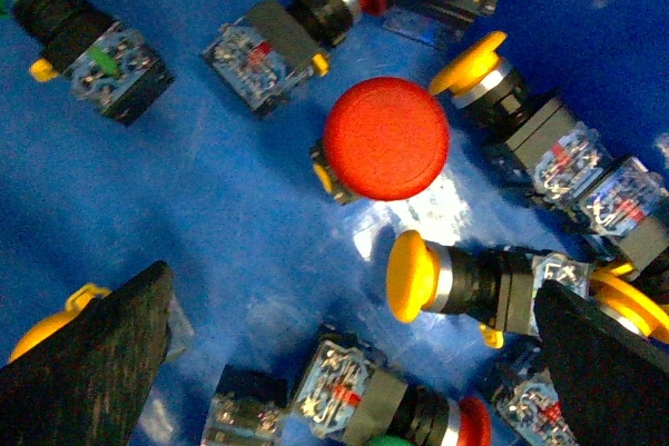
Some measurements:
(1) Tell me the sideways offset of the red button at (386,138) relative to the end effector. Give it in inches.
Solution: Right 0.5 in
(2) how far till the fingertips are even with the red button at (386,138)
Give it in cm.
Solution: 4.2 cm
